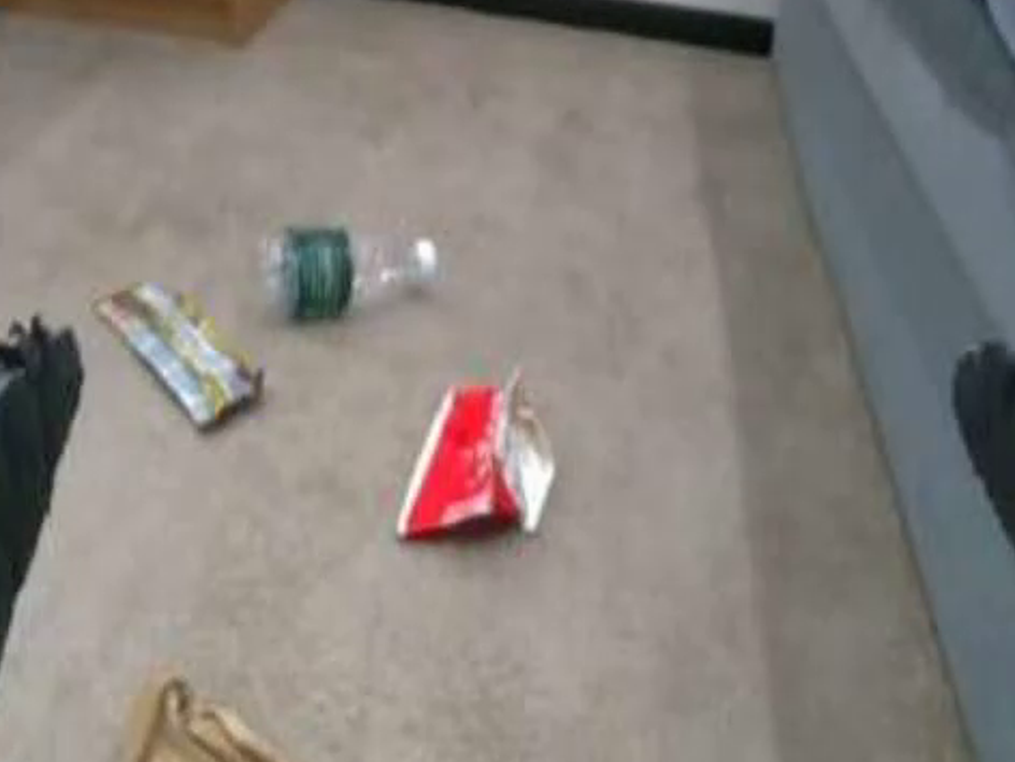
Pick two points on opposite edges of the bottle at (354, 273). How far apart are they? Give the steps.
Real size ≈ 17.0 cm
Edge pixels: (265, 273), (437, 273)
Size in the image = 437 − 265 = 172 px
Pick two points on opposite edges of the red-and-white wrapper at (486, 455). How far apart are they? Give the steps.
Real size ≈ 10.4 cm
Edge pixels: (419, 458), (550, 453)
Size in the image = √((550 − 419)² + (458 − 453)²) = 131 px
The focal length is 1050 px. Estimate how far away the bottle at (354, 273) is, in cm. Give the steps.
Distance from the camera = focal length × real size / size in the image = 1050 × 17.0 / 172 = 103.8 cm
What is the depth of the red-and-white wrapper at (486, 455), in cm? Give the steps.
Distance from the camera = focal length × real size / size in the image = 1050 × 10.4 / 131 = 83.4 cm
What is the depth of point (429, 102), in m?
1.451
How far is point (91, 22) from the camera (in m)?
1.585
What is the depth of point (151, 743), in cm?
54.2
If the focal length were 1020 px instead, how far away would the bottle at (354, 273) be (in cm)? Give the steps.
Distance from the camera = focal length × real size / size in the image = 1020 × 17.0 / 172 = 100.8 cm
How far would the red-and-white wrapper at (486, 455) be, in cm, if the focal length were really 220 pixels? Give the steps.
Distance from the camera = focal length × real size / size in the image = 220 × 10.4 / 131 = 17.5 cm
